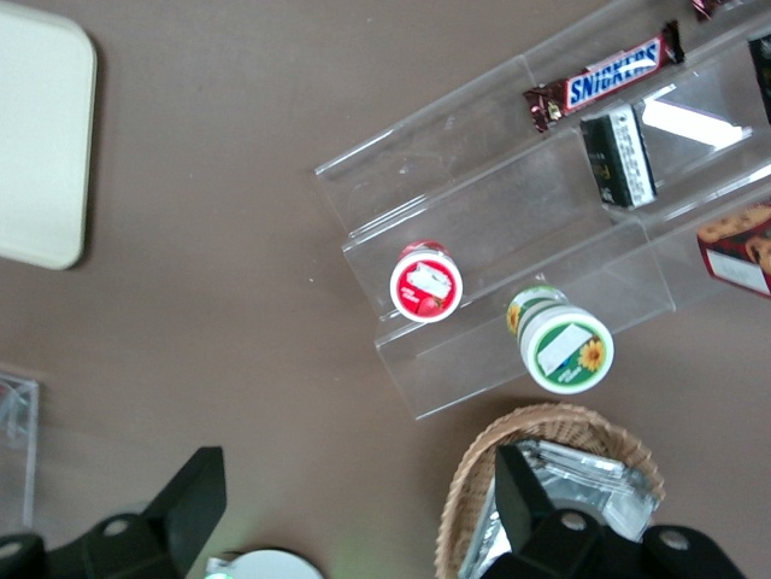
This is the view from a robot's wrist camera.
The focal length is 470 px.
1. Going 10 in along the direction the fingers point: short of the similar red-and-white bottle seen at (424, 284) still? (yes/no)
no
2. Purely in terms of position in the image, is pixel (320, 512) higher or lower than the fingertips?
lower
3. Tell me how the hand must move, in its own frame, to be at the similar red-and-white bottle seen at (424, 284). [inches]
right by 1.3, then up by 1.3, then forward by 7.9
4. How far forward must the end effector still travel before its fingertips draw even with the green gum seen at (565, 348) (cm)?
13.7
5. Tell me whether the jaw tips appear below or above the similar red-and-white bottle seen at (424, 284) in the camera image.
below
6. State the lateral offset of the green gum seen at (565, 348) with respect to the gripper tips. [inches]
right by 4.7
